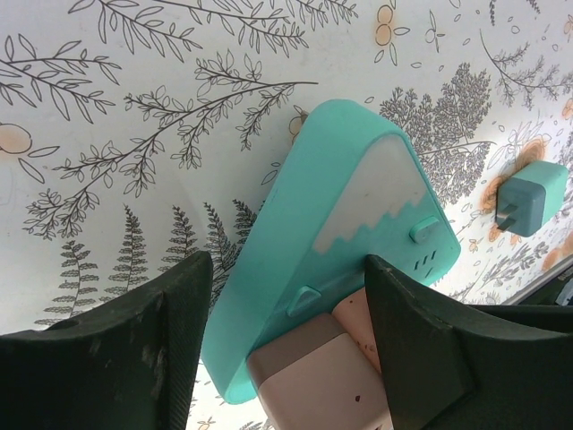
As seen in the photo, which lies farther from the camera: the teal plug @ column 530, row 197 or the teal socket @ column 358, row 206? The teal plug
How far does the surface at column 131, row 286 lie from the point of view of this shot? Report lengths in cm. 14.3 centimeters
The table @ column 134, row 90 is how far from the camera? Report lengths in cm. 11.8 centimeters
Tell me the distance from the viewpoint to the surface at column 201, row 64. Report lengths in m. 0.125 meters
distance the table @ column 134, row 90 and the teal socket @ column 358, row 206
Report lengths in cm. 8.7 centimeters
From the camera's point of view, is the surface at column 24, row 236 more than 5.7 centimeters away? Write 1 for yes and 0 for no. 1
